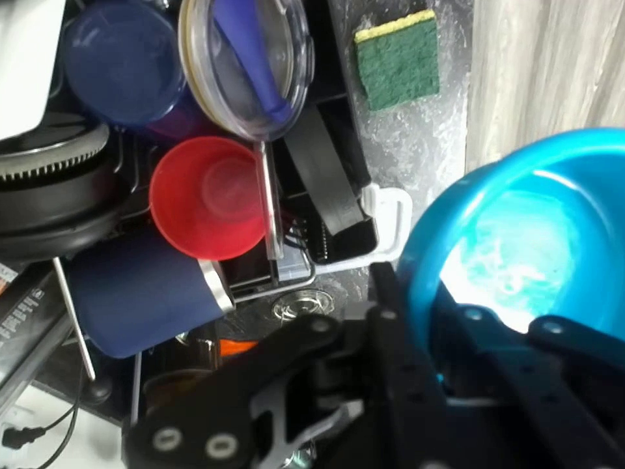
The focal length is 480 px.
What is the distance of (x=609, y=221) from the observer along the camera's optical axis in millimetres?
183

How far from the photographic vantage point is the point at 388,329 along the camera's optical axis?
0.387ft

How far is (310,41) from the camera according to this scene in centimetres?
26.3

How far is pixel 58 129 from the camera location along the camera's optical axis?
244 millimetres

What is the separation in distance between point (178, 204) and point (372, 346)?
238mm

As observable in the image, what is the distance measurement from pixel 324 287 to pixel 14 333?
1.434ft

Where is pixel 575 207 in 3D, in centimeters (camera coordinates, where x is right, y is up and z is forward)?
(10.3, 1.1, 18.5)

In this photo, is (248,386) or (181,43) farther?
(181,43)

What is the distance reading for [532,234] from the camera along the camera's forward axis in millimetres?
188

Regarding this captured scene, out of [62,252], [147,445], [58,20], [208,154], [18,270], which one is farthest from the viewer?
[18,270]

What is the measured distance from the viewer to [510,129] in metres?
1.770

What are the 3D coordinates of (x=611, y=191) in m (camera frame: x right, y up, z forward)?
(0.108, 0.016, 0.171)

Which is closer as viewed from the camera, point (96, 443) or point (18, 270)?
point (18, 270)

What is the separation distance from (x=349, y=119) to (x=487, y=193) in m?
0.152

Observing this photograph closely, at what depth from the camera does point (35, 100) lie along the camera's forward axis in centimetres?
16.2

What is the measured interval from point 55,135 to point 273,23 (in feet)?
0.404

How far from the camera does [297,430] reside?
11.4 cm
